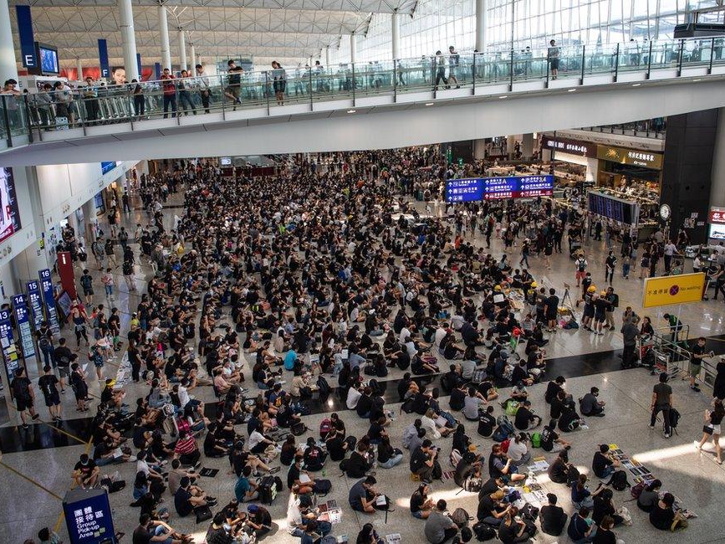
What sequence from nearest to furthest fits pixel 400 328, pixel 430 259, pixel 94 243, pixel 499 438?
pixel 499 438
pixel 400 328
pixel 430 259
pixel 94 243

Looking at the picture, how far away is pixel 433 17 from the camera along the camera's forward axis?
51104 millimetres

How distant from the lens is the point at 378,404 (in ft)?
41.8

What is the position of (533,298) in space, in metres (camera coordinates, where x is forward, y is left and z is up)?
(18.53, -5.11, -0.79)

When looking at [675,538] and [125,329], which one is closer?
[675,538]

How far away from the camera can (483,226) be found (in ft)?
101

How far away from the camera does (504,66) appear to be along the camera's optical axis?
18.5 m

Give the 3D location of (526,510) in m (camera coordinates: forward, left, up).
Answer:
(9.46, -2.49, -3.63)

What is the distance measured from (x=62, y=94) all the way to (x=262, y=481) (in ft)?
41.2

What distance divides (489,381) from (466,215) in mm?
19264

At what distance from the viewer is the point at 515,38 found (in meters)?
40.1

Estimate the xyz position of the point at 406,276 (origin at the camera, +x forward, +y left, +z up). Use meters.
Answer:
(20.95, -1.49, -0.15)

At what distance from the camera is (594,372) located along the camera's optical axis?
584 inches

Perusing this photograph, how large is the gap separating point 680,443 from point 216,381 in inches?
380

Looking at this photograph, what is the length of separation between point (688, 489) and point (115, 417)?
10.7 m

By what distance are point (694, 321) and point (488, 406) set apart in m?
8.71

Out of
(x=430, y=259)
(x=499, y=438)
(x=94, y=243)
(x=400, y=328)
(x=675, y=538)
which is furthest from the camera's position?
(x=94, y=243)

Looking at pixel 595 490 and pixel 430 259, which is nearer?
pixel 595 490

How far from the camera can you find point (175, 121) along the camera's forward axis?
57.8ft

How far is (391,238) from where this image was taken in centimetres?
2912

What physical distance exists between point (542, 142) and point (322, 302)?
31.9 meters

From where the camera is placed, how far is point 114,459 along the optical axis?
11.7m

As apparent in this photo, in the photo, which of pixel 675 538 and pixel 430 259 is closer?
pixel 675 538
